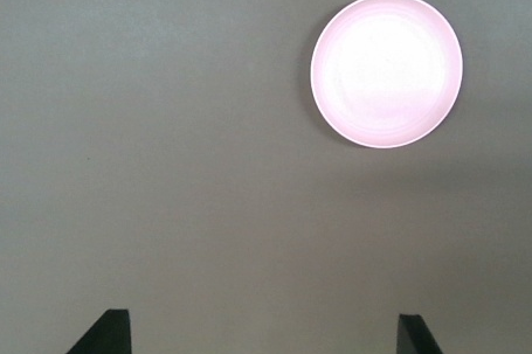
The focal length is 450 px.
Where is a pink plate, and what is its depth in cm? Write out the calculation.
Position in the image: (387, 55)
Endpoints: (331, 125), (441, 15)
Apparent span = sqrt((441 - 331)^2 + (125 - 15)^2) = 156 px
Actual span: about 19.8 cm
Depth = focal length * actual span / apparent span = 450 * 19.8 / 156 = 57.1 cm
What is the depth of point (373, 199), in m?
0.661
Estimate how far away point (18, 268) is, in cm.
68.8
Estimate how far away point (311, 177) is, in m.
0.654
